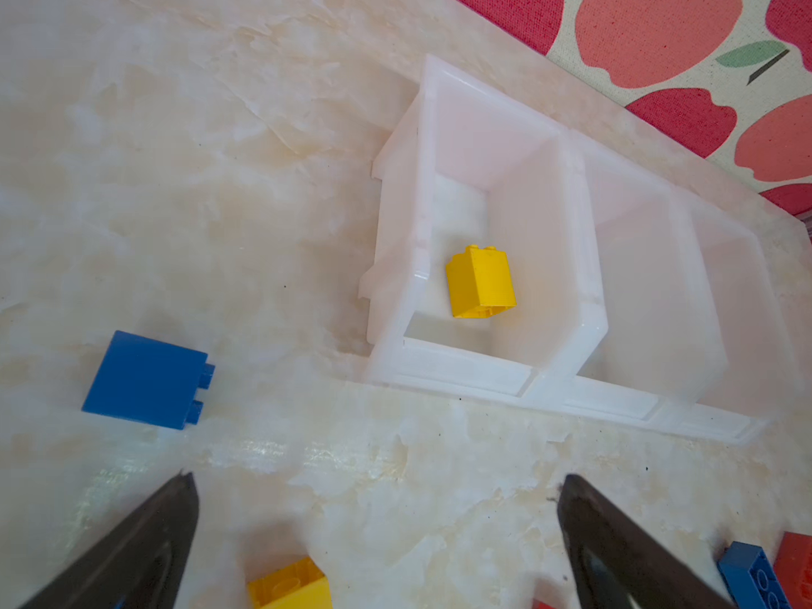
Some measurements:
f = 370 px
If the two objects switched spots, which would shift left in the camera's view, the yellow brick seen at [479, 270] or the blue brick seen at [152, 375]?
the yellow brick
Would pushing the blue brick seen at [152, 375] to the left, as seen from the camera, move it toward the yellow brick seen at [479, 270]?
no
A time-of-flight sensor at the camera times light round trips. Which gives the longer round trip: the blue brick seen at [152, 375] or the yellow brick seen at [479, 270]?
the yellow brick
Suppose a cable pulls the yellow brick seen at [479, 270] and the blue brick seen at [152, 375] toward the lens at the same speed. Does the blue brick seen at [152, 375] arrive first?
yes
